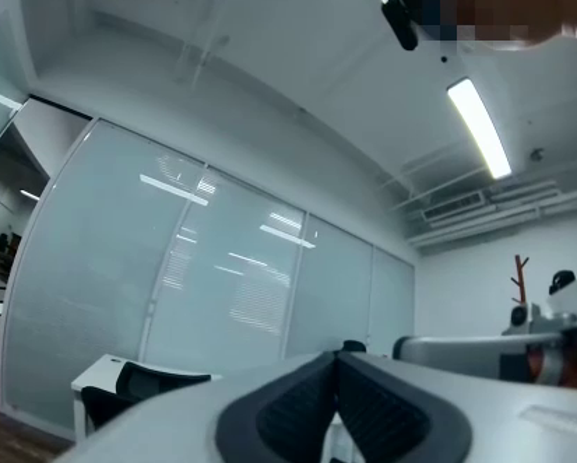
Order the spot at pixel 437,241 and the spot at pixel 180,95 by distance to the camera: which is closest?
The spot at pixel 180,95
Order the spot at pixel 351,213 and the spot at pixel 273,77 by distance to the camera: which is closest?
The spot at pixel 273,77
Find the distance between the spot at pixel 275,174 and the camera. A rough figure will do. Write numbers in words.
Two hundred thirty-eight centimetres
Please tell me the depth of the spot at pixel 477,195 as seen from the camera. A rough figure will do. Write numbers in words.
Two hundred seventeen centimetres
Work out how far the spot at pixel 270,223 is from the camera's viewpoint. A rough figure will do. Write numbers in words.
Two hundred twenty-three centimetres
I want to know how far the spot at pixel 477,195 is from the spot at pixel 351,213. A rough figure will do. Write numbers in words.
One hundred seventy-eight centimetres
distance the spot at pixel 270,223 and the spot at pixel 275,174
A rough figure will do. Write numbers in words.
Fifty-eight centimetres
